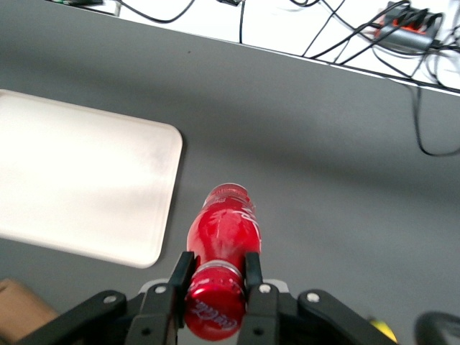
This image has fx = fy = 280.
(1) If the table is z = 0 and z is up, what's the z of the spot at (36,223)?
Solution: 0.00 meters.
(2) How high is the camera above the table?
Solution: 0.52 meters.
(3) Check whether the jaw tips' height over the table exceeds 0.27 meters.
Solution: Yes.
